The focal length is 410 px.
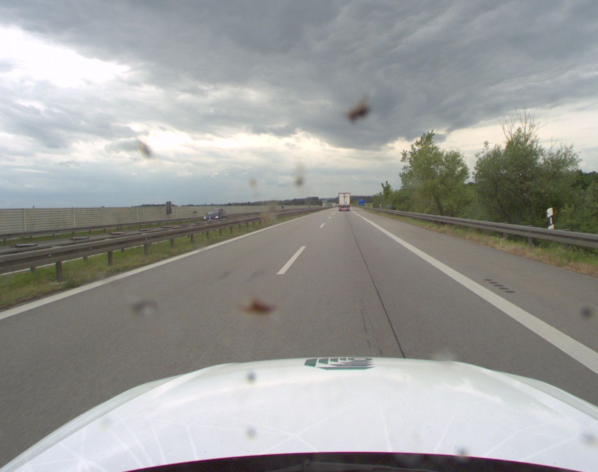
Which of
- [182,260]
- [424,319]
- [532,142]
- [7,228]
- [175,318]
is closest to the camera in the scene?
[424,319]

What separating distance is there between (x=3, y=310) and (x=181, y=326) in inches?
131

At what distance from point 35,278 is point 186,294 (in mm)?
4370

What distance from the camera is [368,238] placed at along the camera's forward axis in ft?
57.8

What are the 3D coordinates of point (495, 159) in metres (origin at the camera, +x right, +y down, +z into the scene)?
(10.36, -3.98, 20.74)

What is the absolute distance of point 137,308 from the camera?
6.56 m

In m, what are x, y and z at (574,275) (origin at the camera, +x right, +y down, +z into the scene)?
(5.40, 0.76, 7.77)

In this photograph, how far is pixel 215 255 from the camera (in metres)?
13.0

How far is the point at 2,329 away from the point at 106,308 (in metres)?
1.33

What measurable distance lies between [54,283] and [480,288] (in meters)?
8.18

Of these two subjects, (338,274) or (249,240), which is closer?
(338,274)

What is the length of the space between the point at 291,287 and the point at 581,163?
704 inches

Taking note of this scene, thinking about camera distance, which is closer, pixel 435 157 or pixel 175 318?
pixel 175 318

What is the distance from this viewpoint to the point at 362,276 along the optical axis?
28.1ft

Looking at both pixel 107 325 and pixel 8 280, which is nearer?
pixel 107 325

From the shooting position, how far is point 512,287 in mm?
6908

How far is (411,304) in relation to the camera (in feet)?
20.1

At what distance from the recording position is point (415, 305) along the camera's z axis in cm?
600

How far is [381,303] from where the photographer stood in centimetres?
623

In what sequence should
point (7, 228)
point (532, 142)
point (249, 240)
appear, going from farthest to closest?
1. point (7, 228)
2. point (532, 142)
3. point (249, 240)

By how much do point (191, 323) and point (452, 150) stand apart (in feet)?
119

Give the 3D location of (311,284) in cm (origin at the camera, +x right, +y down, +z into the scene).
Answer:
(28, 88, 791)

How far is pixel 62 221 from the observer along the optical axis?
106ft
